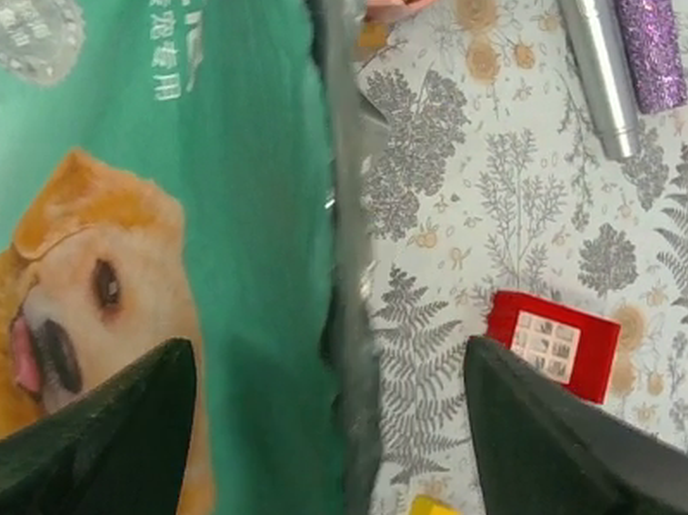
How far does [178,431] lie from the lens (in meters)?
0.129

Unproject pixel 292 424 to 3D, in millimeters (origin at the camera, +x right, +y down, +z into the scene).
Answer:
(-10, 32, 142)

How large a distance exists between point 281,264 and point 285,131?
24 mm

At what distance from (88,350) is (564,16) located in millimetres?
502

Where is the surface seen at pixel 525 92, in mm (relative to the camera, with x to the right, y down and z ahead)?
(140, -128, 579)

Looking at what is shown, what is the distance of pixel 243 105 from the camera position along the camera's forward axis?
144 mm

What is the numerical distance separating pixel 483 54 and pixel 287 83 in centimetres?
47.1

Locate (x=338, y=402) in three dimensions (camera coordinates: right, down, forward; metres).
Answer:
(-0.001, 0.025, 0.130)

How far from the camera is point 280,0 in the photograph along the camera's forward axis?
4.78 inches

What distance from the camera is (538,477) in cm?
9.5

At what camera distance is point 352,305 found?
124 mm

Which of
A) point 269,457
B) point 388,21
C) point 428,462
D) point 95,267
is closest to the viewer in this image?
point 269,457

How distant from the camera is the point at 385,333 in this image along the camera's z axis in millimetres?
531

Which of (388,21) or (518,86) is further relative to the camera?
(518,86)

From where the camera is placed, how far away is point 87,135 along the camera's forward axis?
196mm

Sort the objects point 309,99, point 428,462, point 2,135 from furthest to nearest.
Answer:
point 428,462, point 2,135, point 309,99

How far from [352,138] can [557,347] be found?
508 mm

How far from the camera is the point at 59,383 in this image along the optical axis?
0.689ft

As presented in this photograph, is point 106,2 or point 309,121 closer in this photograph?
point 309,121

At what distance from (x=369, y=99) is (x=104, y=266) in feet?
1.196

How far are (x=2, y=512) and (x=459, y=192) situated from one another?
0.507m

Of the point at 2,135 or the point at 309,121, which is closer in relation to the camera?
the point at 309,121

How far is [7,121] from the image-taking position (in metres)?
0.238
